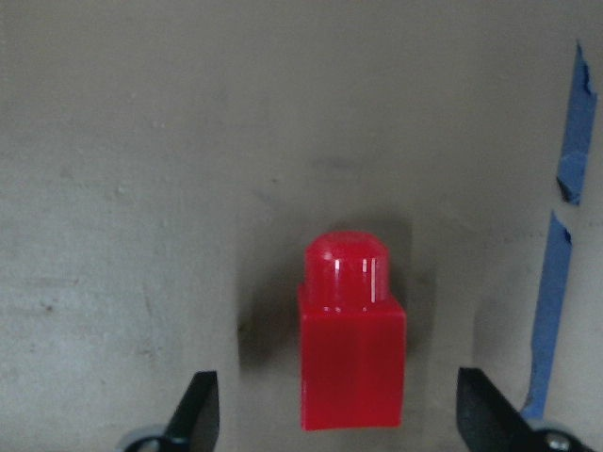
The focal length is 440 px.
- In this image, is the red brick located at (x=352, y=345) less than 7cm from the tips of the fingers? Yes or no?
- Yes.
